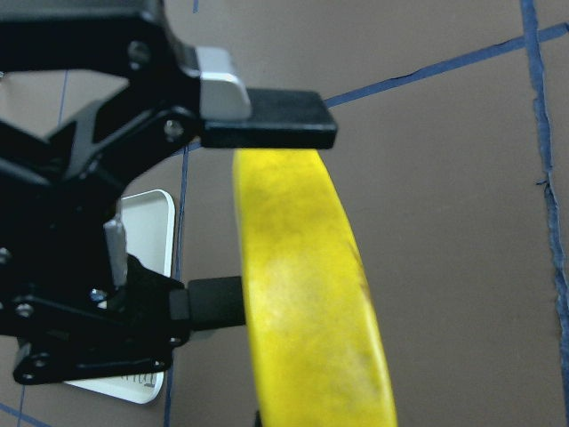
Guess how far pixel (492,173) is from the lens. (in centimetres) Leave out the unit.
30.6

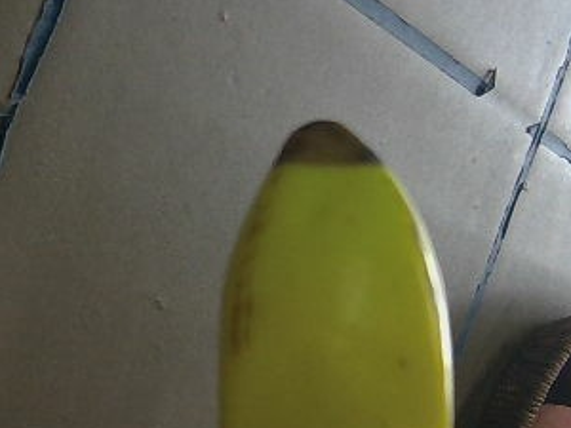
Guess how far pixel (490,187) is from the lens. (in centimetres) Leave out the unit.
57.7

